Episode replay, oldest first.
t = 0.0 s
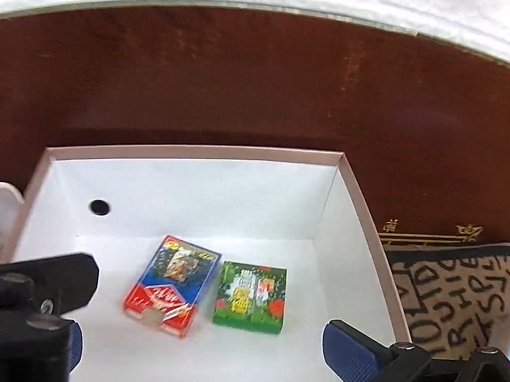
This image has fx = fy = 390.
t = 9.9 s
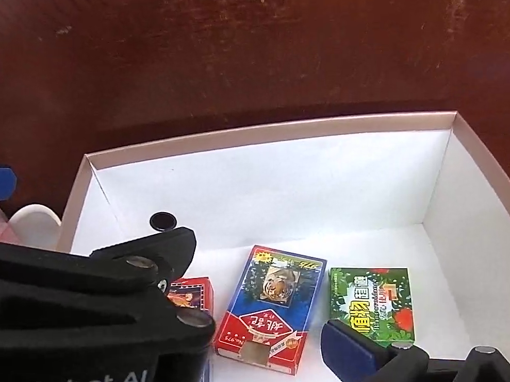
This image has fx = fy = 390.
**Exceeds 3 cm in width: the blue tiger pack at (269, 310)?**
Yes.

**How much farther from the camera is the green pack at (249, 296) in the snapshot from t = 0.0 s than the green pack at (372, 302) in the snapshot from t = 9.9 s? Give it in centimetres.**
9 cm.

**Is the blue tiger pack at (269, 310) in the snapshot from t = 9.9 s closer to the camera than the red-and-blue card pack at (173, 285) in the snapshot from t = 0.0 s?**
Yes.

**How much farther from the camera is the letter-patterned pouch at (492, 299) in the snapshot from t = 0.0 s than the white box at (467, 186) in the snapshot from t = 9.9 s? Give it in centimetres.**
13 cm.

